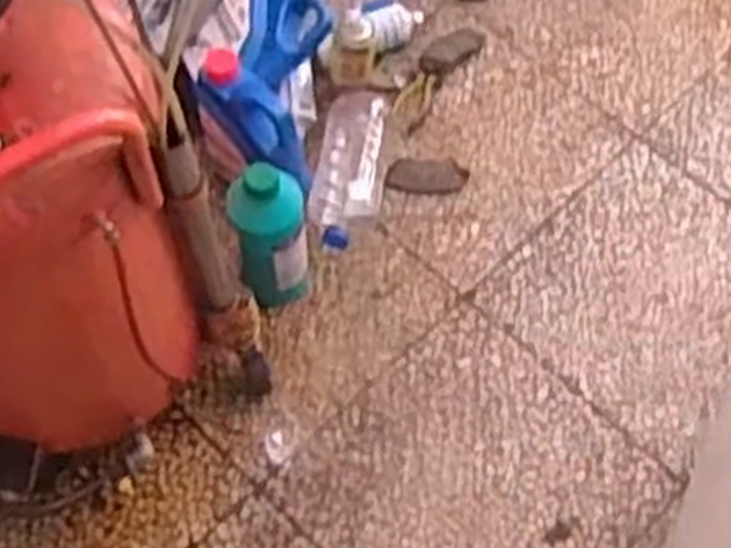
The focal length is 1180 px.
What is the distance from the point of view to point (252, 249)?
1.500 metres

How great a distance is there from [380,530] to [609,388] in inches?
14.10

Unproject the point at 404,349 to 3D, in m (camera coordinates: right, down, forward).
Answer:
(0.054, 0.102, 1.598)

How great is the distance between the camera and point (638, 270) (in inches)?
64.54

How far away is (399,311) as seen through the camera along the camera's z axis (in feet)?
5.338

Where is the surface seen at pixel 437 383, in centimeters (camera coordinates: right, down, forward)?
(9.7, 14.6, 157.2)

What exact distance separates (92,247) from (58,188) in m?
0.097

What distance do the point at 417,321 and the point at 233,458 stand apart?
31.2cm

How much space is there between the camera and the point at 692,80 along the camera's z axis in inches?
70.57

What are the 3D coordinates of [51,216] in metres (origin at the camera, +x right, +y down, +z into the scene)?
(-0.278, -0.051, 1.051)

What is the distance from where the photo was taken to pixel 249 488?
59.16 inches

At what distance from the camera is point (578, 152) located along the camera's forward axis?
1737mm

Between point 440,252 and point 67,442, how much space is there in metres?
0.566

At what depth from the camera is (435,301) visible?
1632 millimetres

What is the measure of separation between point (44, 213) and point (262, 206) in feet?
1.422

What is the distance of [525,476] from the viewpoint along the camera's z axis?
1.513 metres

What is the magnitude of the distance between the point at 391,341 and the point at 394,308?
5.0cm

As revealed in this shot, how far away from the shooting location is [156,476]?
4.878 feet
